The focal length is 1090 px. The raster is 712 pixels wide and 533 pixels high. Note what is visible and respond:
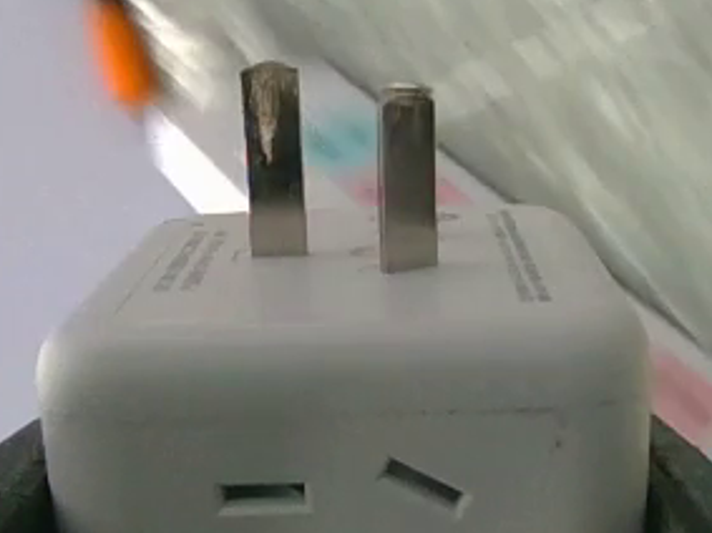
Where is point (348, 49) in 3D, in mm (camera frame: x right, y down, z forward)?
(-2, -88, 440)

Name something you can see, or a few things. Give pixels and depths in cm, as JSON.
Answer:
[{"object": "white cube plug", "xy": [340, 421], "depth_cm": 9.5}]

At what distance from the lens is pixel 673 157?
0.960ft

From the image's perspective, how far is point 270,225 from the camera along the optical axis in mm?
120

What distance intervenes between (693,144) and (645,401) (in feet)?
0.656

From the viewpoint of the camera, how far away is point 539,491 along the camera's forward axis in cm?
9.5

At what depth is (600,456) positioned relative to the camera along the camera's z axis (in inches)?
3.77

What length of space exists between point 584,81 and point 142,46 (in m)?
0.412

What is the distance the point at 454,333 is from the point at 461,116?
0.293 metres

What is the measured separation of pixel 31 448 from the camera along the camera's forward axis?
0.113 m

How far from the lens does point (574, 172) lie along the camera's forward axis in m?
0.334

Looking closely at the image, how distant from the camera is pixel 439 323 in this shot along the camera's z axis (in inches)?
3.81

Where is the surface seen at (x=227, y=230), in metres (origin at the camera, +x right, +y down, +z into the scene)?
(-0.015, -0.004, 0.134)

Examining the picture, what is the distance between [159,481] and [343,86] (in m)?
0.358

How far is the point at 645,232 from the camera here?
315mm
